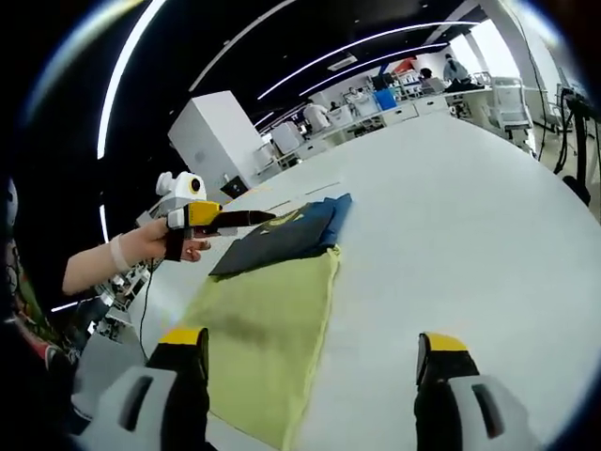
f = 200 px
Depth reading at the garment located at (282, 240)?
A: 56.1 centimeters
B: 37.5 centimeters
B
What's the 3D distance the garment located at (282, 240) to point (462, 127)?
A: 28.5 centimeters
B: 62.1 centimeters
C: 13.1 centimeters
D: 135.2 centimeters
B
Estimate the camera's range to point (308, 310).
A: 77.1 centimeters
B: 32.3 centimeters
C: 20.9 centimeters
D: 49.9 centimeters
C
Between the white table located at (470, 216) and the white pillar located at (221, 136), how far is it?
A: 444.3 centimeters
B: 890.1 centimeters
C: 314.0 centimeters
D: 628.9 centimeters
C
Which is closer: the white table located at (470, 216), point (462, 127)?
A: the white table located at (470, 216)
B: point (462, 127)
A
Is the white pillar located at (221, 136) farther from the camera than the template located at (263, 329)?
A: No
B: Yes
B
